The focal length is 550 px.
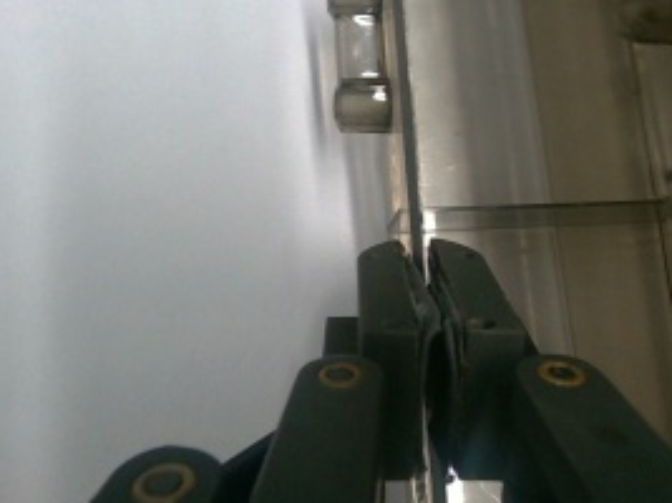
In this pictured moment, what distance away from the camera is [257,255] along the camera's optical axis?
0.366ft

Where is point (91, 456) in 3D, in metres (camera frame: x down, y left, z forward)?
(0.044, 0.052, 0.119)

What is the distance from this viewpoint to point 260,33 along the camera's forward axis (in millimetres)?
138

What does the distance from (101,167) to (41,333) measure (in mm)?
39

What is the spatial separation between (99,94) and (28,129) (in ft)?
0.057

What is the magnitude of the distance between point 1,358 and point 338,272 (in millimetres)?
76

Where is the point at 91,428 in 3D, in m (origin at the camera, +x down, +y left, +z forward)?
(0.038, 0.052, 0.121)

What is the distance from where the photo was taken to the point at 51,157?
0.422ft

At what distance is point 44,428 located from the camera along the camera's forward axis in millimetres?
120

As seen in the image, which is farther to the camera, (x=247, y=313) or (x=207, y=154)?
(x=207, y=154)

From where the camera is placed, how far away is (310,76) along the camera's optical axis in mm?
124

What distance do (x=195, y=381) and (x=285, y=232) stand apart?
40 millimetres

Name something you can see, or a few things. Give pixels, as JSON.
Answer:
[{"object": "small clear hinge block", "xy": [361, 69]}]

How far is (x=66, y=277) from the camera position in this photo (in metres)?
0.126

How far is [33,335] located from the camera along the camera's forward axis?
0.405ft

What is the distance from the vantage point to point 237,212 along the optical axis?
0.372 feet

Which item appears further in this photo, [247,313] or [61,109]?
[61,109]
